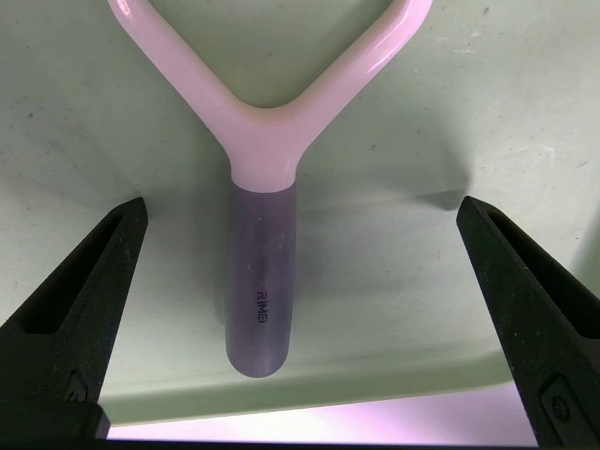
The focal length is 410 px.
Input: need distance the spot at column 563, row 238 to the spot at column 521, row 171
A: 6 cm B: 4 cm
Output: B
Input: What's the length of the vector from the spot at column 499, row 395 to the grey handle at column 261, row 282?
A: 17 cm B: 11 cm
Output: A
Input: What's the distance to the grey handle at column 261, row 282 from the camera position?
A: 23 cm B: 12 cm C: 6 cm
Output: B
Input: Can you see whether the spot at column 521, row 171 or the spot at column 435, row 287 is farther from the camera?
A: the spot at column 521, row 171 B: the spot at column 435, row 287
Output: B
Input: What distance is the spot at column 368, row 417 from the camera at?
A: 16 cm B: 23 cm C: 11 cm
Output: B
